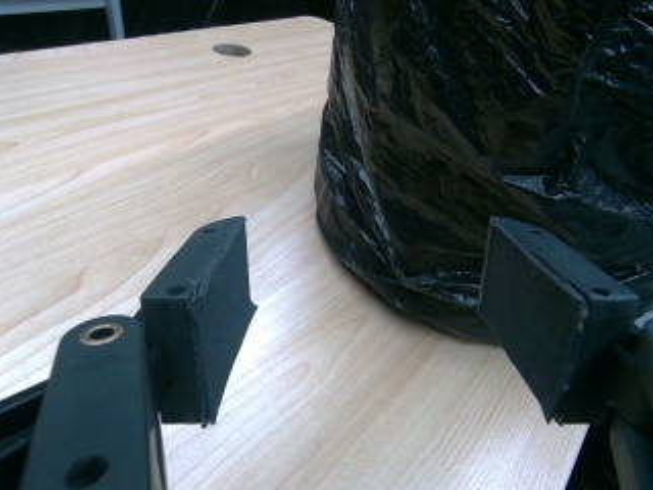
A string stretched from the point at [70, 66] to the point at [543, 223] would measure 489 millimeters.
The point at [64, 374] sits 62 millimeters from the camera.
The point at [339, 419] has a depth from the camera of 208 millimeters.
Measured from the camera, the point at [70, 66] is 463 millimeters away.
In terms of distance to the camera, between the point at [300, 25] and the point at [543, 223] the larger belongs to the point at [300, 25].
The point at [201, 256] sits 90 millimeters from the camera.
Straight-line distance, the point at [64, 374] to the point at [201, 256]: 34 millimeters.
